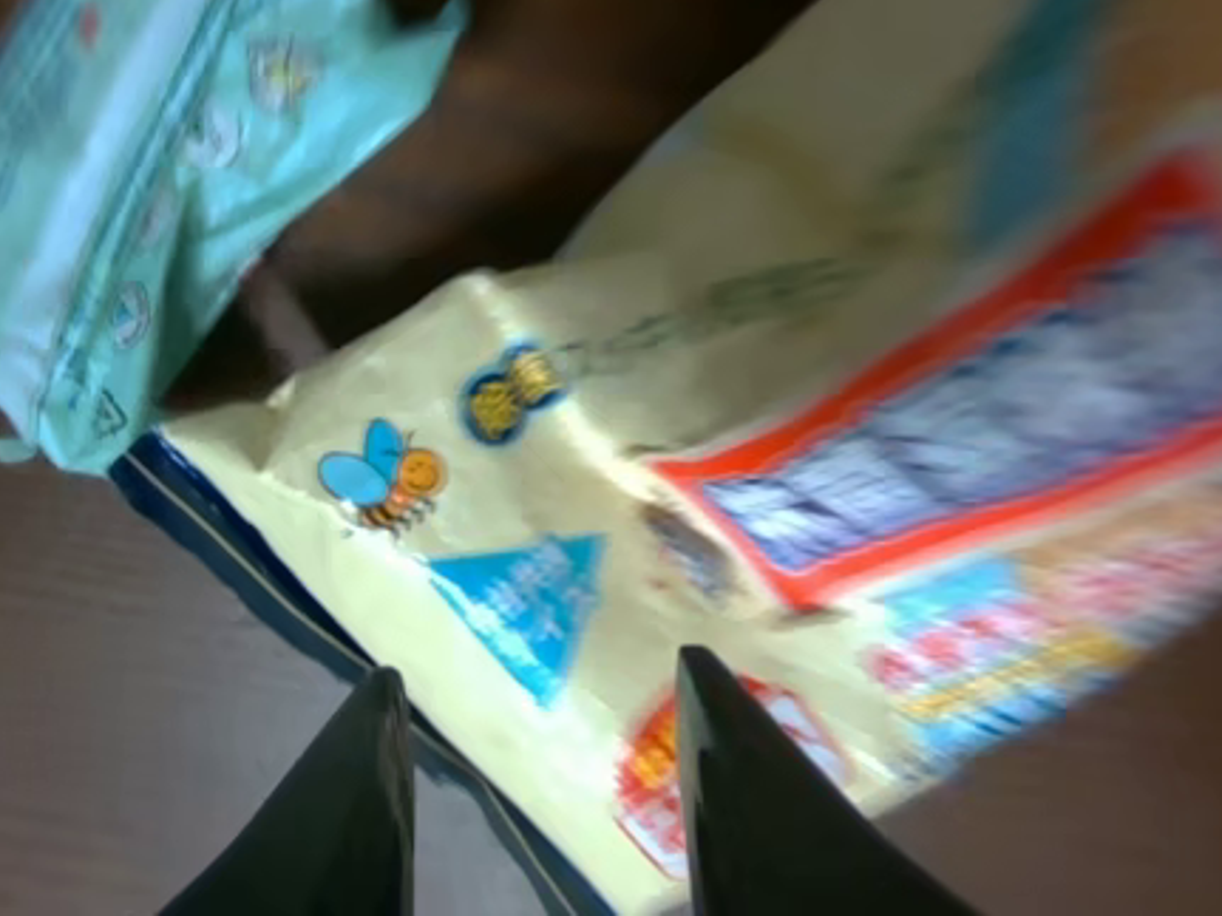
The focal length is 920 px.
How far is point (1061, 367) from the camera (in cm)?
11.6
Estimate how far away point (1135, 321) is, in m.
0.111
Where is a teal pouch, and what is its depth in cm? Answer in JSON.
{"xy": [211, 75], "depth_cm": 14.2}
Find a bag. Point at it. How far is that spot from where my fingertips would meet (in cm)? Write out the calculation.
Where the fingertips would meet: pixel (511, 739), depth ~ 9.5 cm
Bag: pixel (948, 378), depth ~ 12.1 cm
Ahead = object depth - fingertip depth = 12.1 - 9.5 = 2.6 cm
Right of the fingertips ~ 5.8 cm
Down from the fingertips ~ -3.8 cm
Distance = sqrt(ahead**2 + right**2 + down**2) = sqrt(2.6**2 + 5.8**2 + (-3.8)**2) = 7.4 cm
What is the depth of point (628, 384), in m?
0.139
